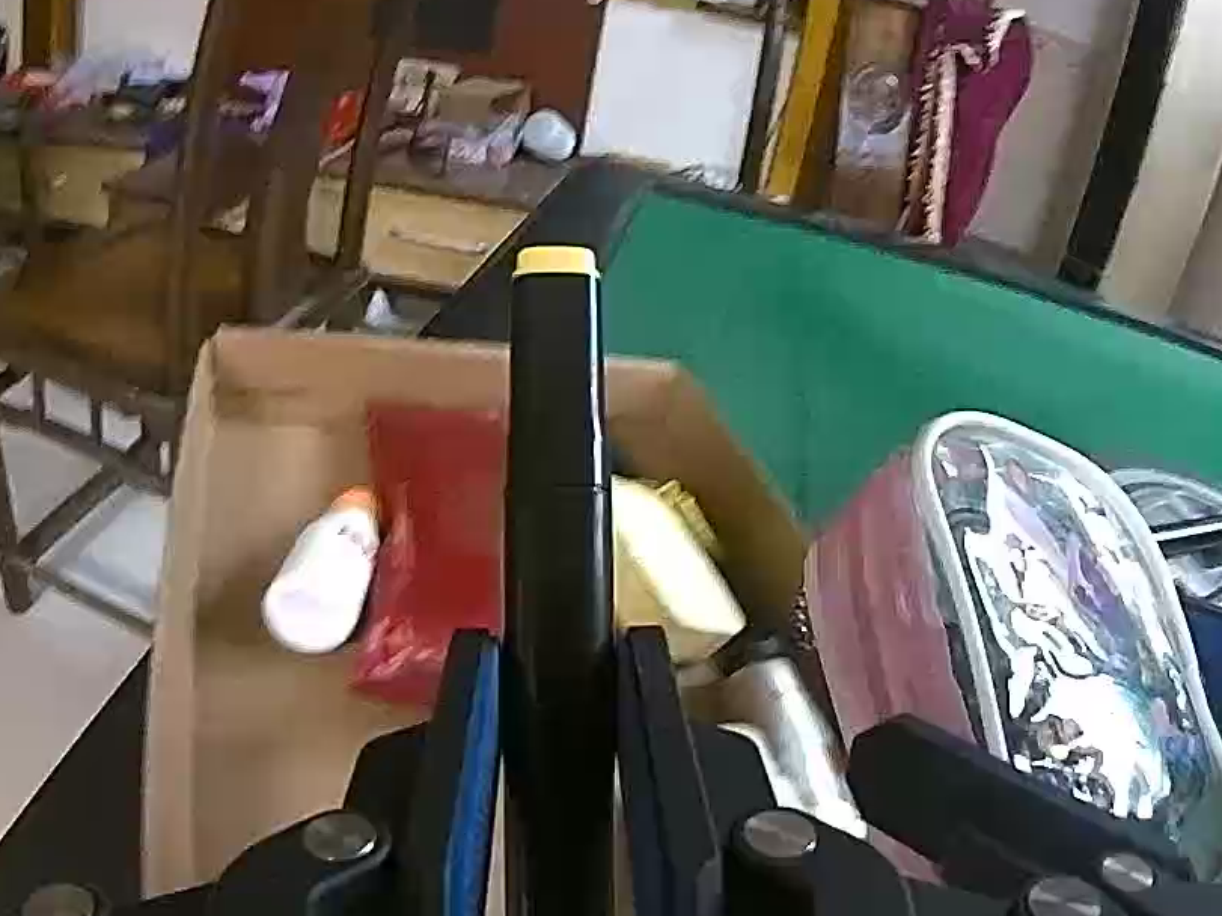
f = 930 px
The white bottle is roughly 2.7cm across.
Of the black marker and the red packet, nearest the camera position is the black marker.
The white bottle lies at roughly 25.9cm from the camera.
The camera is separated from the cardboard box by 27.7cm.
